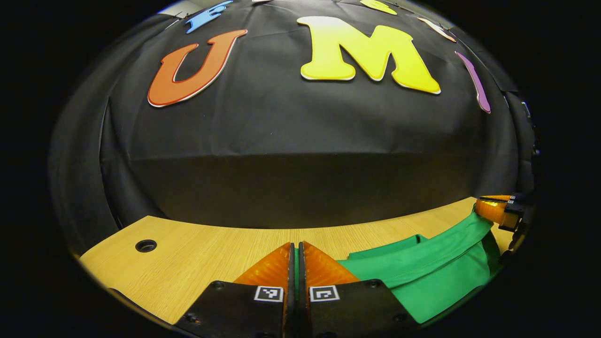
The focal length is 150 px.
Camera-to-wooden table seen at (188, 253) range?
169 mm.

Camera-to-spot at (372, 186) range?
249 mm.

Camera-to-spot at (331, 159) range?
232 mm.

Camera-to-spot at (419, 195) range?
258 mm.

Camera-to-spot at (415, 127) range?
223 mm.

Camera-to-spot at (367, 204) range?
262 mm.

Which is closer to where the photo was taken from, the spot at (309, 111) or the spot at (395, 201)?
The spot at (309, 111).

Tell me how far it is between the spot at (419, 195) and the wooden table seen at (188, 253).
482 mm.

